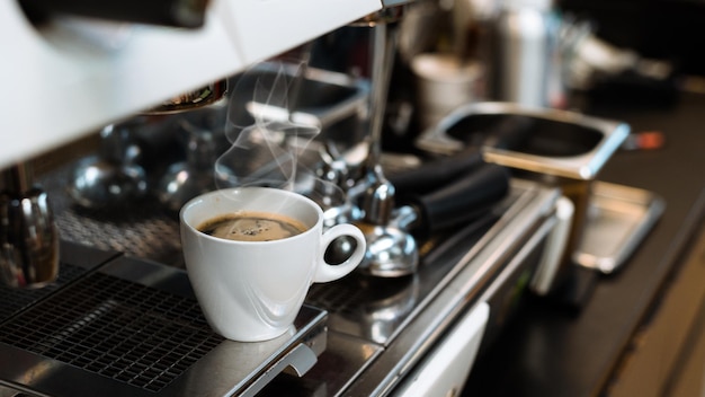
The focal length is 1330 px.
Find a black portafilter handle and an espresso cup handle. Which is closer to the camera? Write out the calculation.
Black portafilter handle: pixel (462, 199), depth: about 99.2 cm
Espresso cup handle: pixel (347, 264), depth: about 80.1 cm
Comparison: 80.1 < 99.2
Closer: espresso cup handle
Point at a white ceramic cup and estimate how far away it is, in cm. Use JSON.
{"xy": [259, 266], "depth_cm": 73.8}
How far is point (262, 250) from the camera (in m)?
0.734
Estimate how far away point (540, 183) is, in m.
1.141
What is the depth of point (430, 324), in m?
0.864
